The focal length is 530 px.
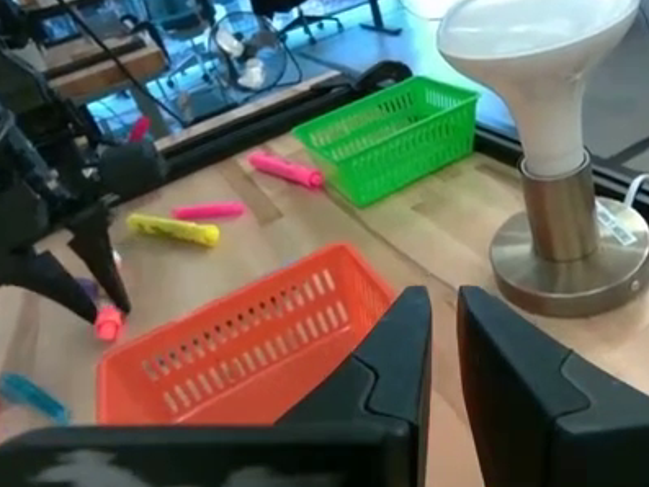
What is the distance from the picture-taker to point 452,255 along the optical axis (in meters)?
0.378

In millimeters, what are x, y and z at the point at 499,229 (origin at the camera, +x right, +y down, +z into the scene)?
(120, -10, 352)

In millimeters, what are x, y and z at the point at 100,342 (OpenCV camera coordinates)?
(-165, 73, 428)

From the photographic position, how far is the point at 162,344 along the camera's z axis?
0.313 metres

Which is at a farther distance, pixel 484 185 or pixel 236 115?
pixel 236 115

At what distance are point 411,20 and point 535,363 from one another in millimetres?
4719

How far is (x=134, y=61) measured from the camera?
1.650m

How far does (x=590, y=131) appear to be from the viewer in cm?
211.9

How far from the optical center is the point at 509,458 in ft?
0.240

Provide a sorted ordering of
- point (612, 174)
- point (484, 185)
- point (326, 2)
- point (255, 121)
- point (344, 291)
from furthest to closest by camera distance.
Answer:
point (326, 2) > point (255, 121) > point (484, 185) > point (612, 174) > point (344, 291)

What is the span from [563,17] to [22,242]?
0.330 m

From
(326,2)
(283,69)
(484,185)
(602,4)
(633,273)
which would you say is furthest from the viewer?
(326,2)

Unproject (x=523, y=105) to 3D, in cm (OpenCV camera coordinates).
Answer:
(9.9, -6.9, 25.0)

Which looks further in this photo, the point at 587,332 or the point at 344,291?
the point at 344,291

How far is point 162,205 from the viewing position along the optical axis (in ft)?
1.994

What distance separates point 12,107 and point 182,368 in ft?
1.234

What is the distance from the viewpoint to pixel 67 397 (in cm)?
38.5

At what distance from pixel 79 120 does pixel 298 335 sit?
1.337 feet

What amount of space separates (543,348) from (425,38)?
4043 mm

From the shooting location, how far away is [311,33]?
4670mm

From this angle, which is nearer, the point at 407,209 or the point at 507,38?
the point at 507,38

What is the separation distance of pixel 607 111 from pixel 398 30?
92.77 inches

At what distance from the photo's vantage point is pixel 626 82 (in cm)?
238.9
